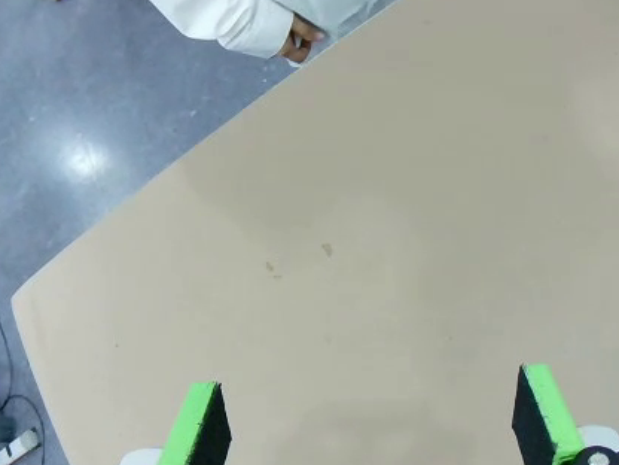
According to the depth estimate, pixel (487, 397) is 42.5 cm from the camera.
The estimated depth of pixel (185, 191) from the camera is 56.6 cm.
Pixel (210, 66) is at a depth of 170.4 cm.
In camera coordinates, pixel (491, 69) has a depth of 49.8 cm.
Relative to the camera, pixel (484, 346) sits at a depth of 43.7 cm.
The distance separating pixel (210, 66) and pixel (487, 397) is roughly 152.9 cm.
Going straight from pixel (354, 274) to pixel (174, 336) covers 19.3 cm.
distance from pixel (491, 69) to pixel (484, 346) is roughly 26.8 cm
